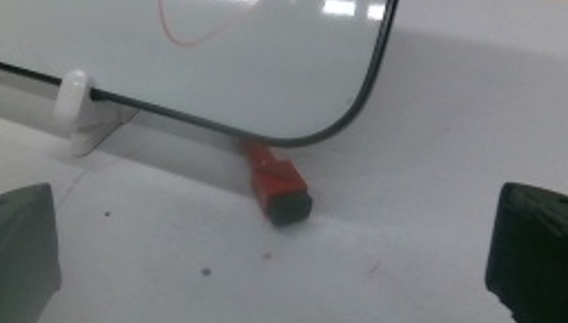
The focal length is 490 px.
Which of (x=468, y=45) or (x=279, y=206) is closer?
(x=279, y=206)

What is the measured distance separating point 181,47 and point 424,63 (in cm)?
14.2

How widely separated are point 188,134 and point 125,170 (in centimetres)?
3.3

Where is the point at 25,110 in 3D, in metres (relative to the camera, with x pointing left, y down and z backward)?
(0.122, -0.024, -0.217)

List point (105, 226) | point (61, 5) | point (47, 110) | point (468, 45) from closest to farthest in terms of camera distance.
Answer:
point (105, 226) → point (61, 5) → point (47, 110) → point (468, 45)

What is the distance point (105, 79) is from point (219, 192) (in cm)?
6.4

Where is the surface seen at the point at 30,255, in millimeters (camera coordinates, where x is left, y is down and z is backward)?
(43, 16, -77)

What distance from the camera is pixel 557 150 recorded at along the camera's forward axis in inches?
8.72

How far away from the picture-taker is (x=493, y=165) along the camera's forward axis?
0.210m

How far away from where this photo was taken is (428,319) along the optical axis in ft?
0.509

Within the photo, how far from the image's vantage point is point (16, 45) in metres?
0.197

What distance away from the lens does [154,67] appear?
0.600 ft

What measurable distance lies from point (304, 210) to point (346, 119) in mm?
35

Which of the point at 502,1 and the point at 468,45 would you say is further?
the point at 502,1

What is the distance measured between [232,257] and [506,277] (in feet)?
0.311

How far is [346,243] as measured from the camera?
0.174m

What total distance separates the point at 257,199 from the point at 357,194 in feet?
0.129

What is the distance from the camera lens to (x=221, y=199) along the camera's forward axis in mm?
185

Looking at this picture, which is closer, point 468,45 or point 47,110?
point 47,110

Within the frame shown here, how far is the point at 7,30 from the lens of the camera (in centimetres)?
19.8

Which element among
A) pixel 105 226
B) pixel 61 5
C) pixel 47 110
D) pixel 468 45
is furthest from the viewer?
pixel 468 45

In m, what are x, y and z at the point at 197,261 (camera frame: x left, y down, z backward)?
(0.030, 0.034, -0.163)

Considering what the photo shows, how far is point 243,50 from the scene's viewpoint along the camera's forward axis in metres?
0.175
